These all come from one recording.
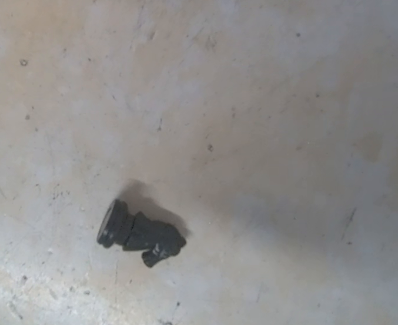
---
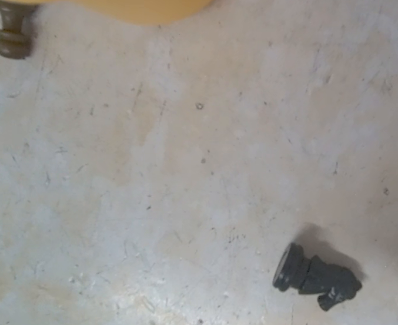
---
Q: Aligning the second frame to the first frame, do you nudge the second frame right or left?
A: Left.
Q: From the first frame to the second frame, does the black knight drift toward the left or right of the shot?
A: Right.
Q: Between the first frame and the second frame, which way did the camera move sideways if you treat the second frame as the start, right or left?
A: Right.
